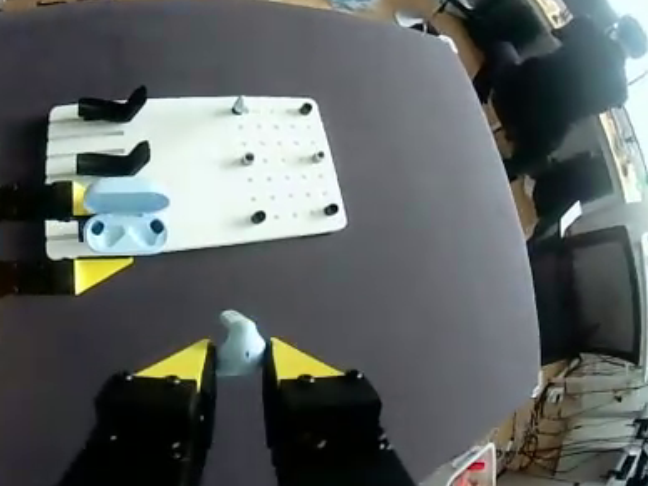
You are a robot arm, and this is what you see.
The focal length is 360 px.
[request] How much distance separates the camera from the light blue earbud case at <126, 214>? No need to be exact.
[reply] Around 7 in.
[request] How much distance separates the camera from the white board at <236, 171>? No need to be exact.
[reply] Around 13 in.
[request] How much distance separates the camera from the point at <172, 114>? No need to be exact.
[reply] Around 12 in.
